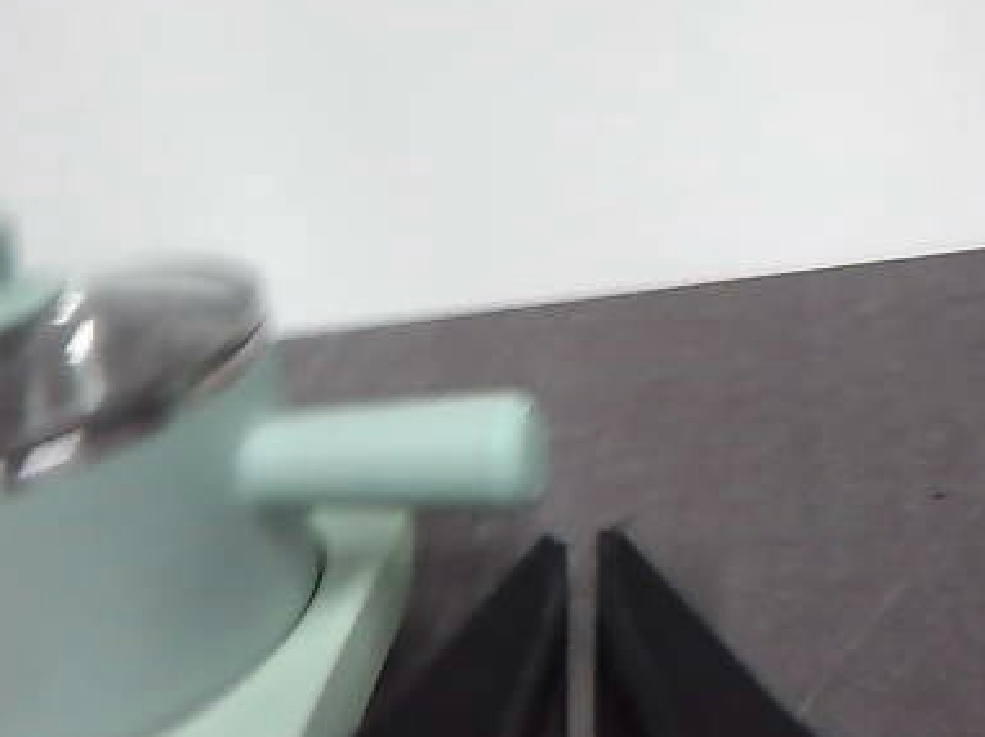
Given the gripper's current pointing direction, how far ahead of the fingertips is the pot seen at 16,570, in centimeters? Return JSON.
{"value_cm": 13.9}
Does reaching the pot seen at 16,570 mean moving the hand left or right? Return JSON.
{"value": "left"}
